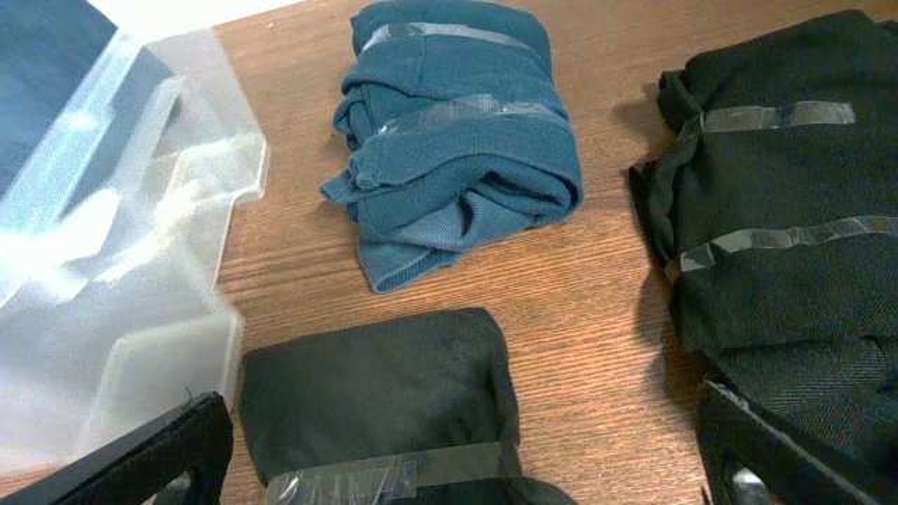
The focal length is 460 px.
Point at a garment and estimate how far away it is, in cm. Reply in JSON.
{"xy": [456, 180], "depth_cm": 22.3}
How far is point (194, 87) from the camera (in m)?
0.23
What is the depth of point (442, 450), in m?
0.17
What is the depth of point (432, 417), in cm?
17.4
